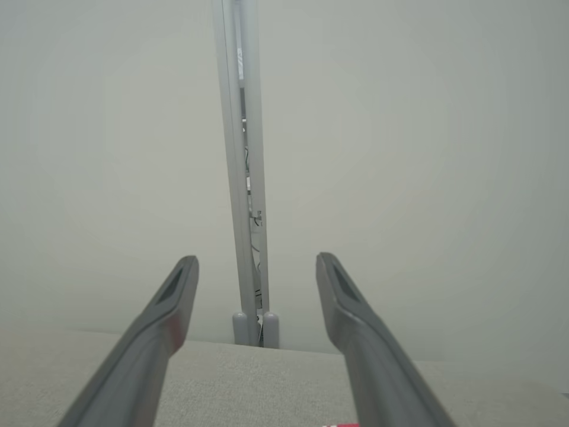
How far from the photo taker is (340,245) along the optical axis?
0.601 metres

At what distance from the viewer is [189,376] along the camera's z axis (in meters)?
0.360

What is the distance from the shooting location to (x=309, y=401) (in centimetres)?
30.7

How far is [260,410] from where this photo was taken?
0.983ft
